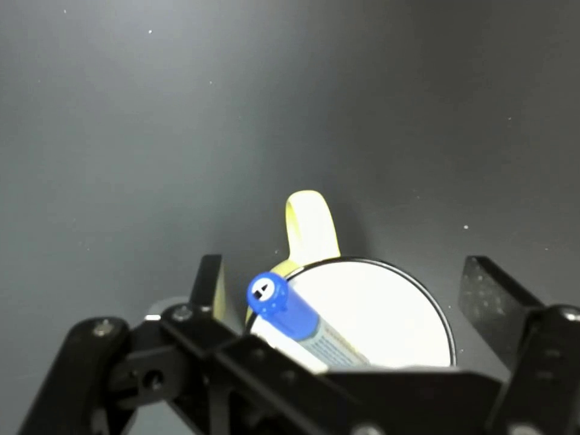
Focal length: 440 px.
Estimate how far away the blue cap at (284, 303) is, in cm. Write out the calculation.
Real span ≈ 1.6 cm
Edge pixels: (267, 321), (296, 293)
Apparent span = √((296 - 267)² + (321 - 293)²) = 40 px
Depth = focal length × real span / apparent span = 440 × 1.6 / 40 = 17.6 cm
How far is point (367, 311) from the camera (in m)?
0.20
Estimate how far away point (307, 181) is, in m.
0.28
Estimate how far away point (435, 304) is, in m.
0.20
